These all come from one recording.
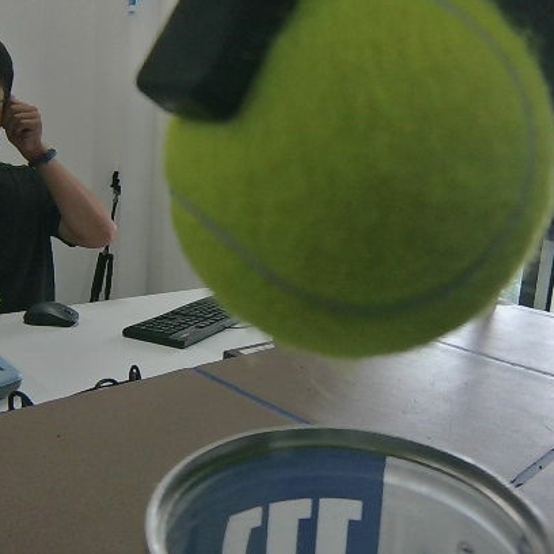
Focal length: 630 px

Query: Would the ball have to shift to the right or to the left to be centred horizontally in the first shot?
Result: left
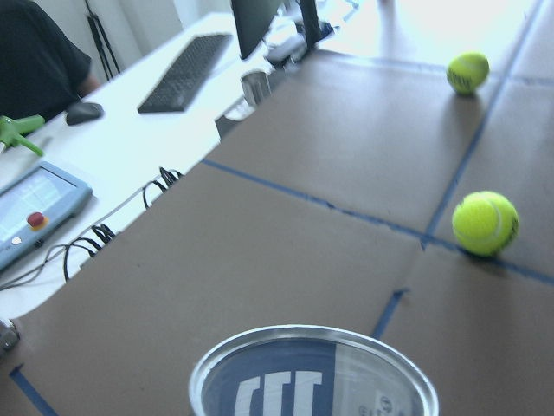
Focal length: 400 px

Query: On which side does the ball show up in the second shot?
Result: right
